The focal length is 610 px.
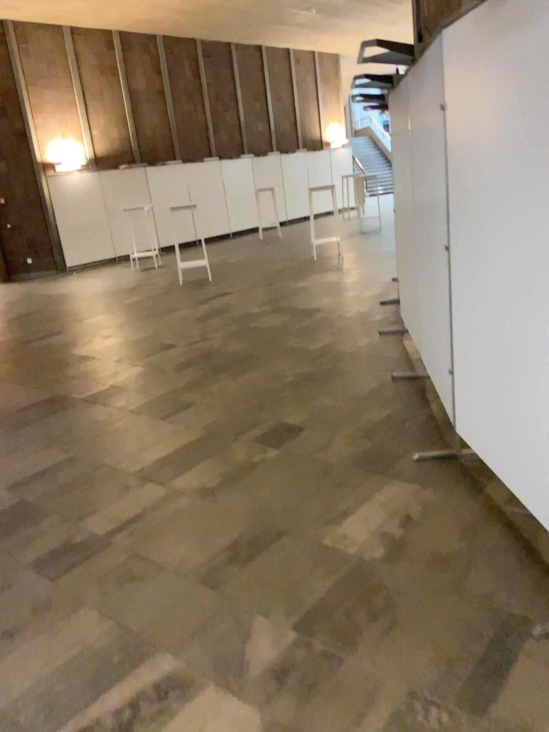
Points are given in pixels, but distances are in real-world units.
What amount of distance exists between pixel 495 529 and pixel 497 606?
0.49 metres

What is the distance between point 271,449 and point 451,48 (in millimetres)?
2123

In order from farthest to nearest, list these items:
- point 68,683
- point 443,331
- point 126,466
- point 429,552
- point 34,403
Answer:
point 34,403 → point 126,466 → point 443,331 → point 429,552 → point 68,683

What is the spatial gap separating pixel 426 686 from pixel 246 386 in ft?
9.09

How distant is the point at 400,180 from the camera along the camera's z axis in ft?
12.1

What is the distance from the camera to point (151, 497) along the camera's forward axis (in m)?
3.05

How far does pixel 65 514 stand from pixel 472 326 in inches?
83.0

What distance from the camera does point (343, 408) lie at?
152 inches

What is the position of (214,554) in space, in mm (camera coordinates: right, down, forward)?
(-241, 807, 2494)

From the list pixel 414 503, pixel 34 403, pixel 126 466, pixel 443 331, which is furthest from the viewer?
pixel 34 403

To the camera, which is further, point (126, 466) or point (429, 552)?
point (126, 466)

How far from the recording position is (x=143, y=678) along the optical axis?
1900 mm

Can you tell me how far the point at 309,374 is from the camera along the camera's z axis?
4.45 m

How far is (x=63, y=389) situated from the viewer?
15.3ft

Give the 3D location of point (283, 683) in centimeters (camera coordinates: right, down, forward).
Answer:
(3, 98, 184)

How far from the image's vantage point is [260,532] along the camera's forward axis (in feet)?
8.57

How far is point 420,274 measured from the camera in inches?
148

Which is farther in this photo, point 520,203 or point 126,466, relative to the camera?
point 126,466

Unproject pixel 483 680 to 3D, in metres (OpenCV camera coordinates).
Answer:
(0.61, 0.93, 1.76)

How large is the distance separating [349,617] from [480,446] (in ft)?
3.32

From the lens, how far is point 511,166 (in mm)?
2016

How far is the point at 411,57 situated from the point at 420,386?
200 centimetres

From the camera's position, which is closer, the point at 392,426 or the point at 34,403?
the point at 392,426
